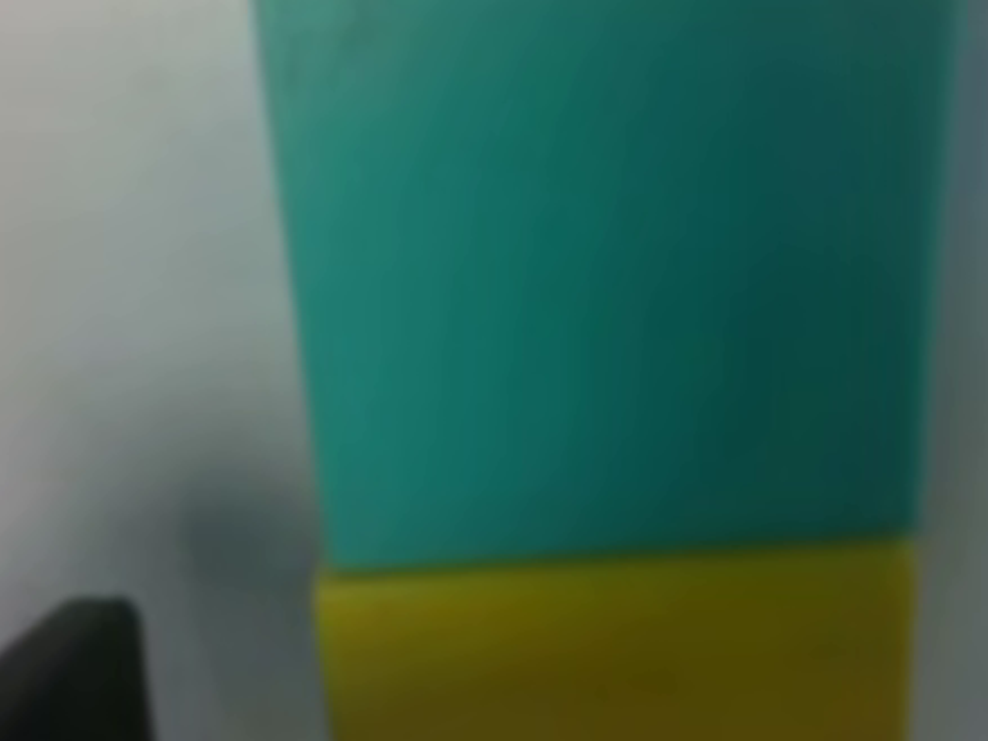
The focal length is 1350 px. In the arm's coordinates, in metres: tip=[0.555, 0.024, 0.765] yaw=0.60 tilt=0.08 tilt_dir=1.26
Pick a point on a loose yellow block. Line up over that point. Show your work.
Loose yellow block: at (615, 694)
Where the gripper would land: (583, 658)
Error right in the image ≈ 0.000 m
Error up in the image ≈ 0.009 m, ignoring height (the point only appears below the landing spot because of the viewpoint)
Image right, in the arm's axes = (cos(yaw), sin(yaw)) = (cos(0.60), sin(0.60)) = (0.825, 0.565)
Image up, in the arm's axes = (-sin(yaw), cos(yaw)) = (-0.565, 0.825)
Move = error right · image right + error up · image up = 0.000 · (0.825, 0.565) + 0.009 · (-0.565, 0.825) = (-0.005, 0.007) m
Target = tip + move = (0.555, 0.024) + (-0.005, 0.007) = (0.550, 0.031) m
Length of the move = √((-0.005)² + 0.007²) = 0.009 m
Lined up before moving (within 0.02 m)? 0.009 < 0.02, so yes
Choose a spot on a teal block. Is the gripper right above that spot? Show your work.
Teal block: at (604, 212)
Where the gripper would land: (583, 658)
Error right in the image ≈ 0.000 m
Error up in the image ≈ 0.046 m
Image right, in the arm's axes = (cos(yaw), sin(yaw)) = (cos(0.60), sin(0.60)) = (0.825, 0.565)
Image up, in the arm's axes = (-sin(yaw), cos(yaw)) = (-0.565, 0.825)
Move = error right · image right + error up · image up = 0.000 · (0.825, 0.565) + 0.046 · (-0.565, 0.825) = (-0.026, 0.038) m
Target = tip + move = (0.555, 0.024) + (-0.026, 0.038) = (0.529, 0.062) m
Length of the move = √((-0.026)² + 0.038²) = 0.046 m
Lined up (within 0.02 m)? 0.046 ≥ 0.02, so no
